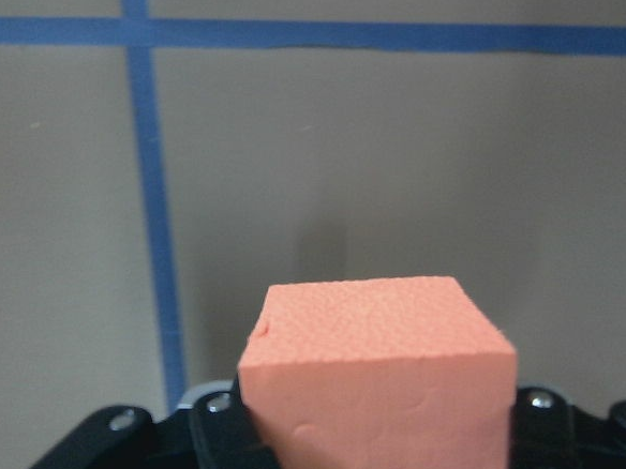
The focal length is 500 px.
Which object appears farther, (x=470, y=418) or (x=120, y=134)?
(x=120, y=134)

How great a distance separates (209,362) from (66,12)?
5.47 inches

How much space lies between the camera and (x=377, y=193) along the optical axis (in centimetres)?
18.3

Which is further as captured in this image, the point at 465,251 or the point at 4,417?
the point at 4,417

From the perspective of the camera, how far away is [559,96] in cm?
17.4

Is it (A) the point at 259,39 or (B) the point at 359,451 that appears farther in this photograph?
(A) the point at 259,39

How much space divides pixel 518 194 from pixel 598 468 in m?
0.108

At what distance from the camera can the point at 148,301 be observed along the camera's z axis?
0.198 metres

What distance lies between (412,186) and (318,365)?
0.098 metres

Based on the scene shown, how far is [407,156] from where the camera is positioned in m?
0.180

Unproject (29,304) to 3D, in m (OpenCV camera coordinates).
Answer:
(-0.112, 0.028, 0.201)

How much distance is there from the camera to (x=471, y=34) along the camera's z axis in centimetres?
17.2

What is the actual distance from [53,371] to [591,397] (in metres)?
0.214

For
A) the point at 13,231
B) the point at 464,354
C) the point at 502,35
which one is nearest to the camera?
the point at 464,354

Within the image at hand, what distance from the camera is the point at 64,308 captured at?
20.1 centimetres

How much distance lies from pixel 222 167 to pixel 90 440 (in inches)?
4.30

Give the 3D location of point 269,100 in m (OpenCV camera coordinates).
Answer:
(-0.015, -0.048, 0.180)

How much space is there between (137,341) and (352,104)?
12.4cm

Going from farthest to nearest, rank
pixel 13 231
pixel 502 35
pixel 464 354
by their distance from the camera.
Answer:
pixel 13 231 > pixel 502 35 > pixel 464 354

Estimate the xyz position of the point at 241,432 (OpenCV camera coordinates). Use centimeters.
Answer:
(-1.4, 3.8, 9.6)

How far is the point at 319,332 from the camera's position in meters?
0.114

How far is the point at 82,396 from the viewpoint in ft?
0.679

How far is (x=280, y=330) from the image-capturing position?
0.116 m
